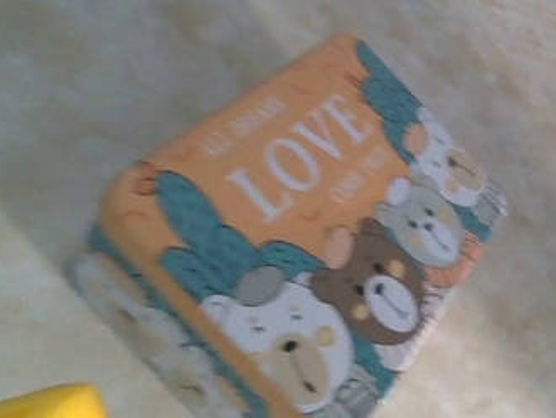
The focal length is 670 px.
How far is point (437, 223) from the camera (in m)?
0.317
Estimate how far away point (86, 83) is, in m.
0.331
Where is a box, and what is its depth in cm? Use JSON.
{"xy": [277, 258], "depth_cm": 25.6}
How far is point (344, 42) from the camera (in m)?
0.342
